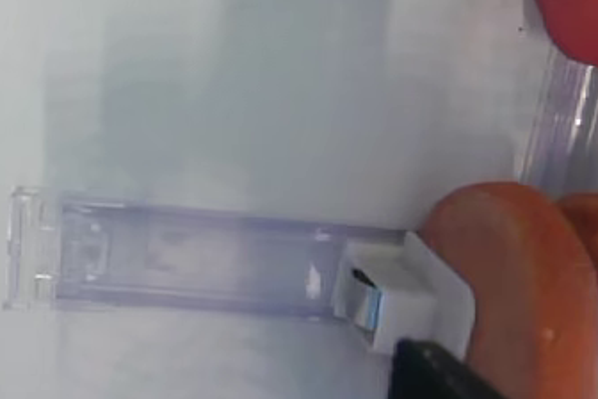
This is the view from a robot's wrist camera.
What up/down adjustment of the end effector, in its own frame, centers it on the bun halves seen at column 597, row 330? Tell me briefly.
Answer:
Move the gripper 35 mm down.
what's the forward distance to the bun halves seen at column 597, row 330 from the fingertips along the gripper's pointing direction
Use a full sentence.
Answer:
Projected onto the approach axis, the distance from the fingertips to the bun halves seen at column 597, row 330 comes to 68 mm.
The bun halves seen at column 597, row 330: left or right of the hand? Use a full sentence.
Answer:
With the gripper as reference, the bun halves seen at column 597, row 330 sits to the right.
